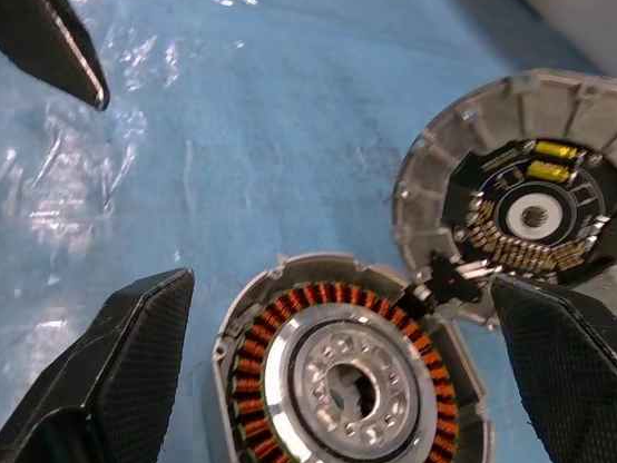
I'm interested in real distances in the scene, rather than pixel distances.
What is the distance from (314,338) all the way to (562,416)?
0.255 feet

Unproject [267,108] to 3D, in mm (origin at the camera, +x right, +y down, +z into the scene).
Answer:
(-23, -70, 251)

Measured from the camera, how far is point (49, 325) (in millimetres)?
141

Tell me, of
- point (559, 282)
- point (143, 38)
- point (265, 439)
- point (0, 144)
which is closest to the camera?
point (265, 439)

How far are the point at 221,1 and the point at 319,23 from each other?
7.5 centimetres

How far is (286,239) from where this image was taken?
199mm

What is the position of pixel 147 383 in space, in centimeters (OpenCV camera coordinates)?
(-2.8, 2.6, 7.5)

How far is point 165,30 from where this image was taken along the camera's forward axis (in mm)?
262

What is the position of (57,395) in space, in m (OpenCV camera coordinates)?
(-0.035, 0.023, 0.059)

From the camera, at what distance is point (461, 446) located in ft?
0.463

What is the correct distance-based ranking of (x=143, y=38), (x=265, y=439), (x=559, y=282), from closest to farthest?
(x=265, y=439) < (x=559, y=282) < (x=143, y=38)

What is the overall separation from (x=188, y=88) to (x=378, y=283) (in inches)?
5.94

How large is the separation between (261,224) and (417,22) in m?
0.319

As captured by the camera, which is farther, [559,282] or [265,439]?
[559,282]

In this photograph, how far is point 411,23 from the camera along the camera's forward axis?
1.351 feet

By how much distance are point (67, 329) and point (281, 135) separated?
146 mm

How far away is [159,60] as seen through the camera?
0.799 feet

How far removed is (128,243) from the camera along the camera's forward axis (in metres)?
0.170

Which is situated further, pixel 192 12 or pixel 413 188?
pixel 192 12

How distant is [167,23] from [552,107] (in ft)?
0.752

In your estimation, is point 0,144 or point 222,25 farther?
point 222,25

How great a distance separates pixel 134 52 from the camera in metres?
0.240

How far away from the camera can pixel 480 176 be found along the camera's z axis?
144mm
